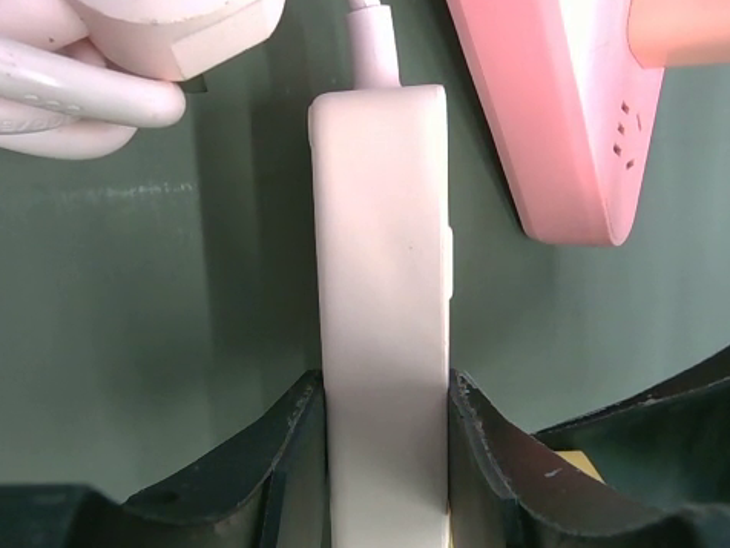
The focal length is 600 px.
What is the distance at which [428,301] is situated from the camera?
0.400ft

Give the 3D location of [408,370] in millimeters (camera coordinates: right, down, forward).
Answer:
(9, 20, 124)

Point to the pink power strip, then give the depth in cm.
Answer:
[381, 246], 12.1 cm

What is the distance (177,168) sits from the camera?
0.441ft

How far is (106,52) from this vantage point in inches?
3.88

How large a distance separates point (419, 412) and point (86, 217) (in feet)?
0.261

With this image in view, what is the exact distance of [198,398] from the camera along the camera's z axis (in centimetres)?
14.3

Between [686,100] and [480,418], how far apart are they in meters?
0.233

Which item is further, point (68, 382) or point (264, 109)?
point (264, 109)

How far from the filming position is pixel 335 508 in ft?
0.433

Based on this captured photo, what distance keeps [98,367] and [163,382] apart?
0.59 inches

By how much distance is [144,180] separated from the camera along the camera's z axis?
5.13 inches

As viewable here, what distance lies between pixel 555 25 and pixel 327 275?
84 millimetres

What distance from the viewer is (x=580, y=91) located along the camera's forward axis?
0.158 metres

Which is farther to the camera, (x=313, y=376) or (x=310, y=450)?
(x=313, y=376)

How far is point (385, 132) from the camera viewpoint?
0.117 meters

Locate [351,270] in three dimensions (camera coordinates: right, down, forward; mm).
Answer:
(-3, 0, 122)

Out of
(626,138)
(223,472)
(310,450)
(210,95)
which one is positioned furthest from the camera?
(626,138)
